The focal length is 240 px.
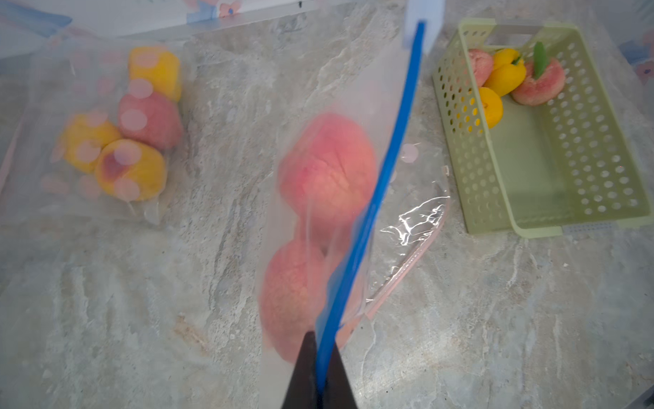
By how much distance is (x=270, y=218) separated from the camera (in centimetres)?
31.4

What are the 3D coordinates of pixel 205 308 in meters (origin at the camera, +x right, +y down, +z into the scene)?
(-0.149, 0.119, 0.286)

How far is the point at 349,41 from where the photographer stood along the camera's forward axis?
409mm

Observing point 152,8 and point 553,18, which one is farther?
point 553,18

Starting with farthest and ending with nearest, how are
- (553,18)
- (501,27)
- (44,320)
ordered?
(553,18) → (501,27) → (44,320)

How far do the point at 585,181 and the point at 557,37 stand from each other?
0.219 m

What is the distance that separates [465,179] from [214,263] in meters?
0.365

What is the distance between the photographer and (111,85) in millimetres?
270

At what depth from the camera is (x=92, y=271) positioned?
0.275 metres

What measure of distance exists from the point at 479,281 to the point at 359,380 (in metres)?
0.212

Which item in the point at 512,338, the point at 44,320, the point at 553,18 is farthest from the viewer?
the point at 553,18

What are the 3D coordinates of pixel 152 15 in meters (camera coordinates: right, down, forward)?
(-0.269, -0.272, 0.360)

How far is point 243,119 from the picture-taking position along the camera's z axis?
345mm

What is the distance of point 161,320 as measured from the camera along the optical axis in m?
0.276

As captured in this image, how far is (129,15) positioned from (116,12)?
1.5 centimetres

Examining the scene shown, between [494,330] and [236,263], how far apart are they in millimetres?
362

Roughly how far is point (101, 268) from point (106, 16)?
340 mm

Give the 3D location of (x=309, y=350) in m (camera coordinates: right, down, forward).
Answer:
(-0.006, 0.046, 0.080)

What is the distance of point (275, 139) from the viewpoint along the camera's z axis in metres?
0.347

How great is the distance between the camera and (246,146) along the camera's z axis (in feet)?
1.106

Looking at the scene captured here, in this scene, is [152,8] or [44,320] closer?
[44,320]

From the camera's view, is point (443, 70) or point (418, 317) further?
point (443, 70)

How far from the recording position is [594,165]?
0.371 meters
